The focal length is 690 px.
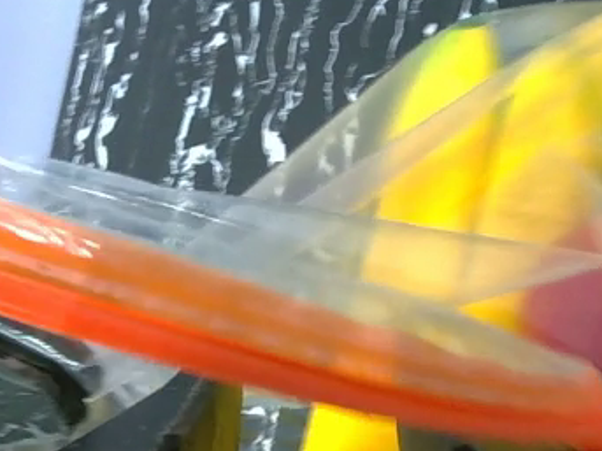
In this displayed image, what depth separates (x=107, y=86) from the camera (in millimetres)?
585

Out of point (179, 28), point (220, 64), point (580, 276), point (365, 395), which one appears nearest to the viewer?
point (365, 395)

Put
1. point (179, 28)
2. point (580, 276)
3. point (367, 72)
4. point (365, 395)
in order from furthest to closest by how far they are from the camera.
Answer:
1. point (179, 28)
2. point (367, 72)
3. point (580, 276)
4. point (365, 395)

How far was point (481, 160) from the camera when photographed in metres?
0.212

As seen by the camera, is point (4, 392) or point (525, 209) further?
point (525, 209)

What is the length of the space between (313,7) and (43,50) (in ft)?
1.235

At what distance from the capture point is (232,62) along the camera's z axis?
458 mm

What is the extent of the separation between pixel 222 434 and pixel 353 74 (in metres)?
0.288

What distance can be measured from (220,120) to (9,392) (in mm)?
375

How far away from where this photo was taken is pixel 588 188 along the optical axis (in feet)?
0.675

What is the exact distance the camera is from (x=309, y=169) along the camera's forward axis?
15.19 inches

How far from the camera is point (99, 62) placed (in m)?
0.603

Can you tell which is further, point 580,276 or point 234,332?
point 580,276

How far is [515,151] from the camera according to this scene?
8.34 inches

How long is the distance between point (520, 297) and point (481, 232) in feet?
0.077

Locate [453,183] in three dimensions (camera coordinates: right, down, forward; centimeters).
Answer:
(4.7, -1.3, 21.1)

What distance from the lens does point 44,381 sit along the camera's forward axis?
0.099 meters

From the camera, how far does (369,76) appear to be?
367mm

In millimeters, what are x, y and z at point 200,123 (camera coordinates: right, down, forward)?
(-68, -69, 479)

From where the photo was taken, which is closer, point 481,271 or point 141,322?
point 141,322

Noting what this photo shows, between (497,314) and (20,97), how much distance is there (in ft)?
1.989

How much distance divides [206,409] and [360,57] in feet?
0.984

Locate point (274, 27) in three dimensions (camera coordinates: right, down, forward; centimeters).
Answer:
(-1.6, -12.2, 43.0)
